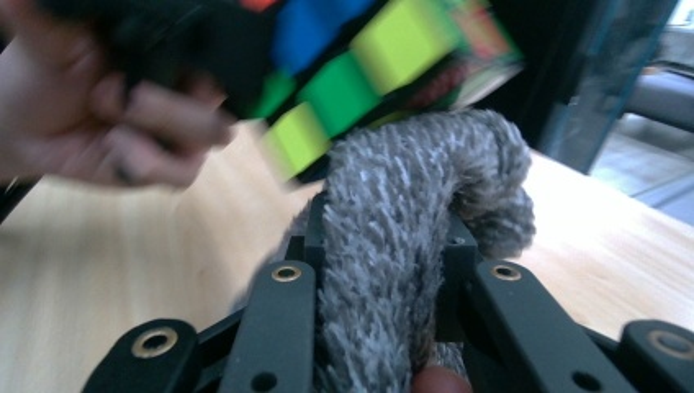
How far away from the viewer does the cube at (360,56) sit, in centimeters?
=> 8
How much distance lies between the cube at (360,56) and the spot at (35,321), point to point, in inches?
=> 10
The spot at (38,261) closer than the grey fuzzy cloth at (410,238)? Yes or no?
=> no
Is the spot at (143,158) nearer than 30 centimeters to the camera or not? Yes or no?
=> yes
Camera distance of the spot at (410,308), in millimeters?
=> 73
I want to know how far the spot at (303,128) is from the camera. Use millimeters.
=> 91
